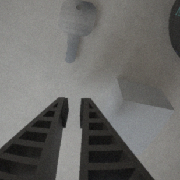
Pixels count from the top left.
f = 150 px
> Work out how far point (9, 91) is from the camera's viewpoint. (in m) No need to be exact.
0.13 m
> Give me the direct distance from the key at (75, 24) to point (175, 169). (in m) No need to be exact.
0.30 m
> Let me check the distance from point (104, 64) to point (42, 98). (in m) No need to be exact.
0.07 m
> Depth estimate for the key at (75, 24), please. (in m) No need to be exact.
0.09 m
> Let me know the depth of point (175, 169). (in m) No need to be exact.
0.23 m
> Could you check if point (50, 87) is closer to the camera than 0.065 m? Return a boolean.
false
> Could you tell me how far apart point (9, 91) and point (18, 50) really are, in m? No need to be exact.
0.05 m
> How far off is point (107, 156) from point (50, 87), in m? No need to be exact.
0.08 m
